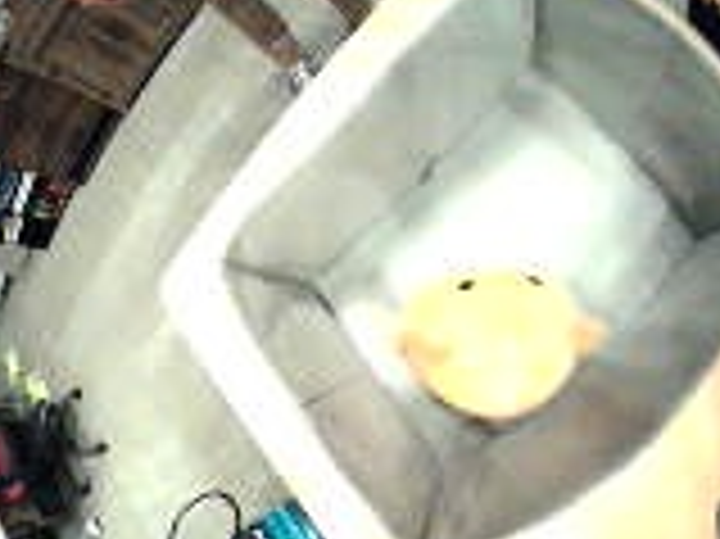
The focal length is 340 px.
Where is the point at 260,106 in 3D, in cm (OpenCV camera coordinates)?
(-36.9, -69.7, 136.7)

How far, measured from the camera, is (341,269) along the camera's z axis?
1.132ft

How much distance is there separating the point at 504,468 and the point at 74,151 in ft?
7.904

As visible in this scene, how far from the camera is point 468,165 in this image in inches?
12.89

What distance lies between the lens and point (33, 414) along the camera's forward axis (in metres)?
1.564

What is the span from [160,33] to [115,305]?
1.590 metres

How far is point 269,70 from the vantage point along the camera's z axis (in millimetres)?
1377

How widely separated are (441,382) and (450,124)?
7.99 inches

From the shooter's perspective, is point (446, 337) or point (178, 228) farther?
point (178, 228)

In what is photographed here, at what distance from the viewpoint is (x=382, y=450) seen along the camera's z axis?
0.728ft

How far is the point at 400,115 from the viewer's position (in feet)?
0.792

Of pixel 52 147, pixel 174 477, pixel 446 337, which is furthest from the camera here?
pixel 52 147

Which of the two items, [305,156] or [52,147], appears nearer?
[305,156]

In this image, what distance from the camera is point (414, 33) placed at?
20.2 cm

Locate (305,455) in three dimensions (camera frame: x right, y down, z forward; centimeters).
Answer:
(-4.7, 19.6, 33.5)

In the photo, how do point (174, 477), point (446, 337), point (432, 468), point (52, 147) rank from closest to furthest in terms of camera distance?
point (446, 337)
point (432, 468)
point (174, 477)
point (52, 147)

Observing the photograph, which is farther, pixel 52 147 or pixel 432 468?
pixel 52 147

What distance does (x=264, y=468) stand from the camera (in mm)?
1163

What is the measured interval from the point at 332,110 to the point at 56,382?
2.506 meters

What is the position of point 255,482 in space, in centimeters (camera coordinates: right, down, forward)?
(-35.7, 83.9, 116.1)

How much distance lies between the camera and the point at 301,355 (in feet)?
0.754

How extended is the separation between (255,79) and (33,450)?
263.8cm

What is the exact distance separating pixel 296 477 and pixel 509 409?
24.0 cm
